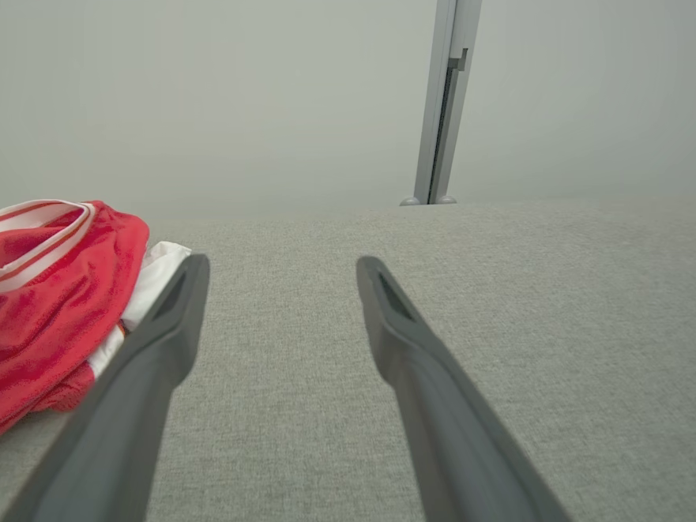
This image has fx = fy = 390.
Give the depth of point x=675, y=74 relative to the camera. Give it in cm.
Approx. 72.0 centimetres.
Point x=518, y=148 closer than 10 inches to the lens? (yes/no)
No.
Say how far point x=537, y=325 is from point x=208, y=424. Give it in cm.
Approx. 21.9 centimetres.
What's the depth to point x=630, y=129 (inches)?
Approx. 30.3 inches.
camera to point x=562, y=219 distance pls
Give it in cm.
Approx. 42.4 centimetres.
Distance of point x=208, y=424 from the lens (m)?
Approx. 0.207 metres.
